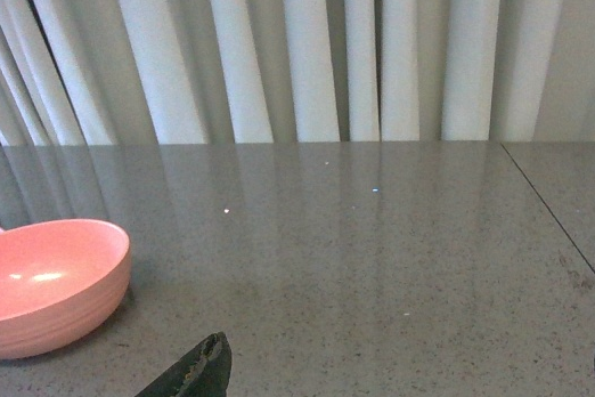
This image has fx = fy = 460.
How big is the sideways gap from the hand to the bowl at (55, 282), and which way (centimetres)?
left 27.5 centimeters
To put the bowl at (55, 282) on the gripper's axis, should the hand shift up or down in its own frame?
down
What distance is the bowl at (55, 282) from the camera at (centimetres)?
roughly 38.8 centimeters
